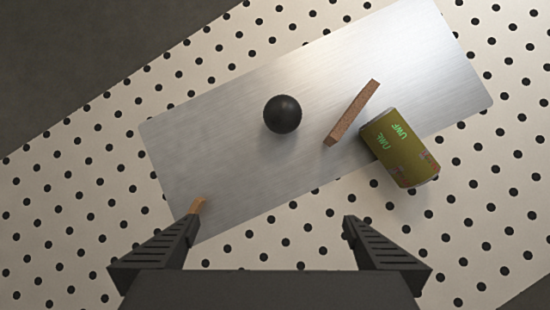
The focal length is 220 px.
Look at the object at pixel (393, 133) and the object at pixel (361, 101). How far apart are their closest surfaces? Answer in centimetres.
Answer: about 1.8 cm
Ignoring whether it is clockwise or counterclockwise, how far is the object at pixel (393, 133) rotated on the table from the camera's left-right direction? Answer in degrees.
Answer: about 56 deg
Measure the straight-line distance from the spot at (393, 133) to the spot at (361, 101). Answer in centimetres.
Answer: about 6.8 cm
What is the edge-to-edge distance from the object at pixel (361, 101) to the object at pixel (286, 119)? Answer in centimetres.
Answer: about 5.0 cm
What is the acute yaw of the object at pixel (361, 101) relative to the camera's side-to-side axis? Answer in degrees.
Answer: about 53 deg
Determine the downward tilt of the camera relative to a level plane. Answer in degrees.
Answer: about 84 deg
